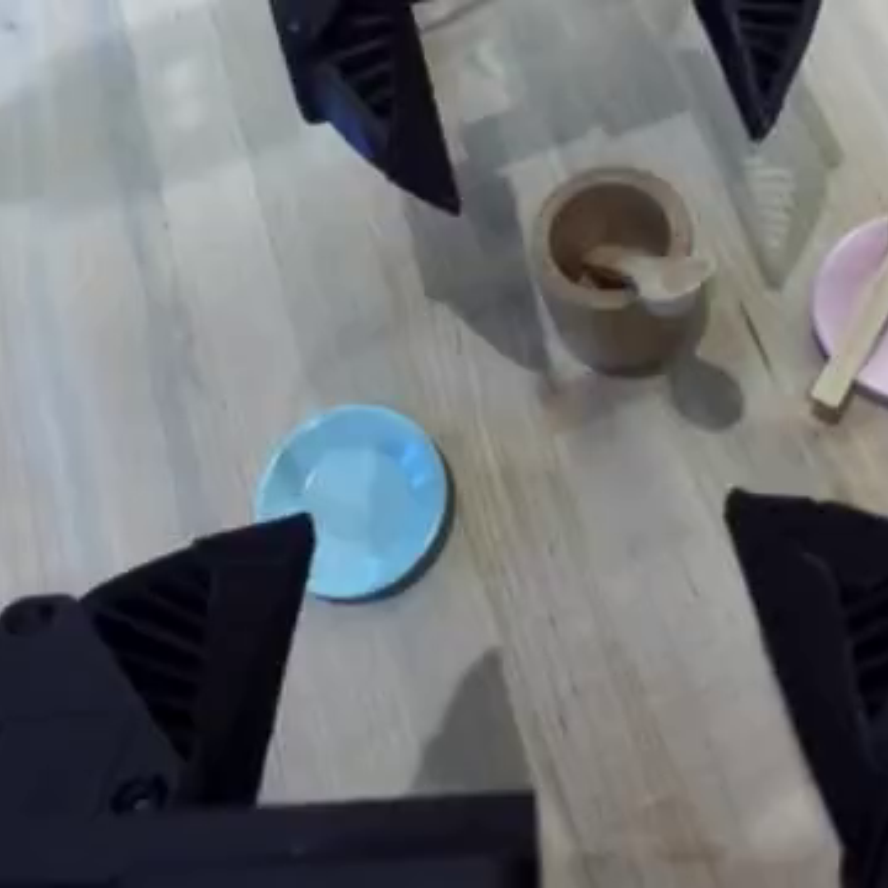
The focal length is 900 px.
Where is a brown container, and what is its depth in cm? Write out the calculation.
Position in the image: (615, 205)
Edge pixels: (614, 168), (614, 373)
Apparent size = 373 - 168 = 205 px
Real size ~ 7.8 cm
Distance from the camera = focal length * real size / apparent size = 900 * 7.8 / 205 = 34.2 cm
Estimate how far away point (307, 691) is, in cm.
34.7
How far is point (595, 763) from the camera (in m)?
0.320
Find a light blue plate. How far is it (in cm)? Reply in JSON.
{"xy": [351, 472], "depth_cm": 37.0}
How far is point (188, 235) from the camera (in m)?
0.427
